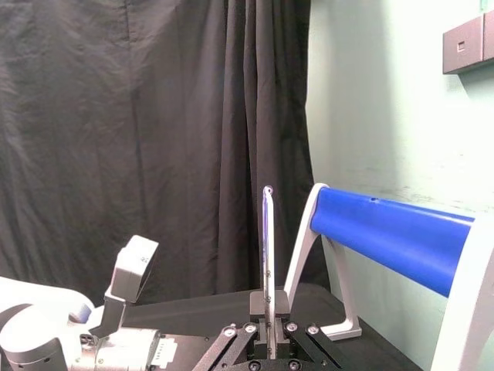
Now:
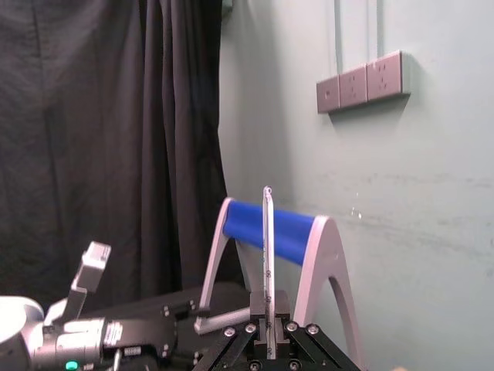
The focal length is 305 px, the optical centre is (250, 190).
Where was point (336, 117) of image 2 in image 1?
[472, 77]
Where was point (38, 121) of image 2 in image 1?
[126, 104]
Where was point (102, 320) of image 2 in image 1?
[153, 333]
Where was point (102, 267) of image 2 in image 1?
[140, 272]
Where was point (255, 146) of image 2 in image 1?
[349, 125]
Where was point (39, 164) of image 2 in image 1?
[127, 146]
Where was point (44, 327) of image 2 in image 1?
[82, 336]
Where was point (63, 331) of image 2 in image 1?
[105, 343]
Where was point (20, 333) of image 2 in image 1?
[57, 339]
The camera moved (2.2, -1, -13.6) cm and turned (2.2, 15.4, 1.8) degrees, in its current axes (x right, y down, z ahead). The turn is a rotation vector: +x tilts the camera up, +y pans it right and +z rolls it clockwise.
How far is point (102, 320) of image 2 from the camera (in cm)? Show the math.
Same point in image 1: (153, 333)
Lens distortion: small
With the camera's turn undone = (153, 333) rotated by (-2.2, -15.4, -1.8) degrees = (54, 373)
Shift in y = 373 - 320 = 53 px
Pixels from centre = 373 - 190 = 183 px
Depth = (focal length * move down - pixels from centre * move ahead) / shift = (305 * (-1) - 183 * (-13.6)) / 53 = (-305 - (-2488.8)) / 53 = 2183.8 / 53 = 41.2 cm
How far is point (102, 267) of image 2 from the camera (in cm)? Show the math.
Same point in image 1: (140, 272)
Lens distortion: small
With the camera's turn undone = (140, 272) rotated by (-2.2, -15.4, -1.8) degrees = (36, 304)
Shift in x = 36 - 102 = -66 px
Pixels from centre = 36 - 250 = -214 px
Depth = (focal length * move right - pixels from centre * move ahead) / shift = (305 * 2.2 - (-214) * (-13.6)) / (-66) = (671 - 2910.4) / (-66) = -2239.4 / (-66) = 33.9 cm
